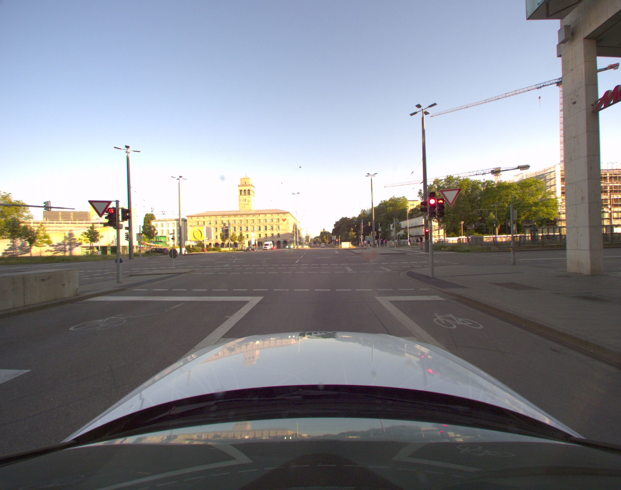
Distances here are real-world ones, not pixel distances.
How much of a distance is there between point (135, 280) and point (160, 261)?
16320 mm

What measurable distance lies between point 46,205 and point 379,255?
3099 centimetres

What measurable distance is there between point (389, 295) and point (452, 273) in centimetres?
571

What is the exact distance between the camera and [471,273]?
10.5 m

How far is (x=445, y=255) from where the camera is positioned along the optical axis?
20596 mm

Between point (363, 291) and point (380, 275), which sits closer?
point (363, 291)

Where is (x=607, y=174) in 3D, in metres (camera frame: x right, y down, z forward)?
(88.28, -20.52, 70.01)

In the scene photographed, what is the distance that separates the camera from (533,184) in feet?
206

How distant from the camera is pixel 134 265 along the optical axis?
20705 mm

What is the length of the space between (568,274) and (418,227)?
214ft

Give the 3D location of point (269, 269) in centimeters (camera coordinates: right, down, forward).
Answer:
(-274, 152, 1395)

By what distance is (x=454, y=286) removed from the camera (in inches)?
304

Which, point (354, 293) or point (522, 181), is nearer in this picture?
point (354, 293)

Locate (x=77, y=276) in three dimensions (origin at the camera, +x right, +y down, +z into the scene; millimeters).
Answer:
(-6854, 934, 6722)

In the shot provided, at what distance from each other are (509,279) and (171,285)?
42.1 ft

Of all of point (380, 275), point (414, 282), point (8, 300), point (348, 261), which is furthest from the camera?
point (348, 261)

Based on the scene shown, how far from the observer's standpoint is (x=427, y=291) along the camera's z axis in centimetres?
732

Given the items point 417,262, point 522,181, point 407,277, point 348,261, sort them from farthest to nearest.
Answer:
point 522,181
point 348,261
point 417,262
point 407,277

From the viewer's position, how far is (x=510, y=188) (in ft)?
208

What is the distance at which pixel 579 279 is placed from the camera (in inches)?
321

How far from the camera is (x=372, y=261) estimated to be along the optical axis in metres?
17.6

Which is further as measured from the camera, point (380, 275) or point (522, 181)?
point (522, 181)

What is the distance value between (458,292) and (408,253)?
18.2 metres
